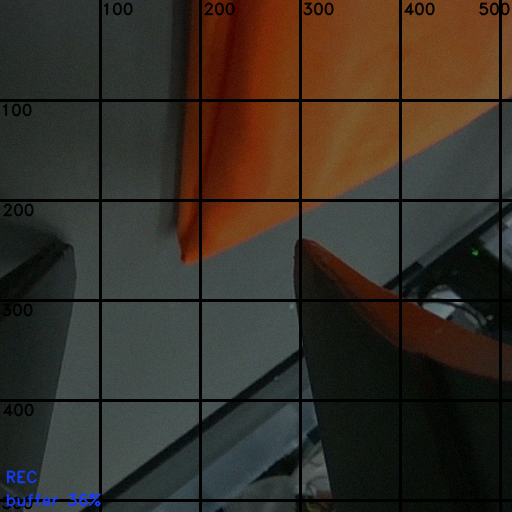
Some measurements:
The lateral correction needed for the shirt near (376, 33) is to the right.
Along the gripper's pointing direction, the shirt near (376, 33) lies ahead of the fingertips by 50 millimeters.
